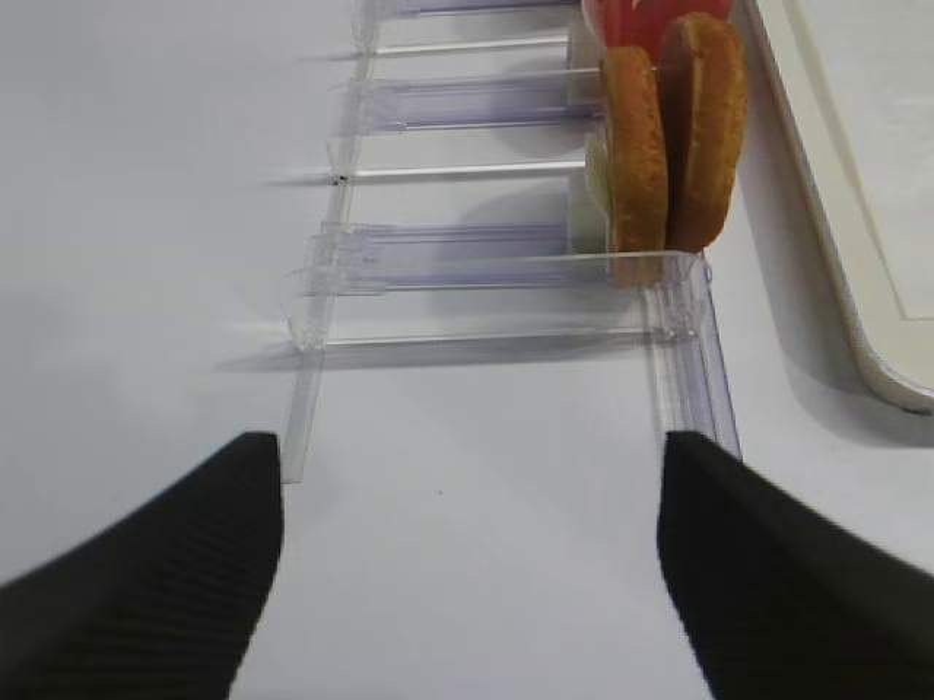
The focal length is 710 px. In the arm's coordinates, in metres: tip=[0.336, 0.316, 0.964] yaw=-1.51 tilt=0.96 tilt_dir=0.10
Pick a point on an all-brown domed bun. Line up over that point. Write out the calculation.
All-brown domed bun: at (702, 73)
Spot straight below the gripper: (497, 643)
Error right in the image ≈ 0.081 m
Error up in the image ≈ 0.168 m
Image right, in the arm's axes = (cos(yaw), sin(yaw)) = (cos(-1.51), sin(-1.51)) = (0.061, -0.998)
Image up, in the arm's axes = (-sin(yaw), cos(yaw)) = (0.998, 0.061)
Move = error right × image right + error up × image up = 0.081 × (0.061, -0.998) + 0.168 × (0.998, 0.061) = (0.173, -0.071) m
New position = tip + move = (0.336, 0.316) + (0.173, -0.071) = (0.509, 0.245) m
Length of the move = √(0.173² + (-0.071)²) = 0.187 m
Lined up before the move (within 0.02 m)? 0.187 ≥ 0.02, so no
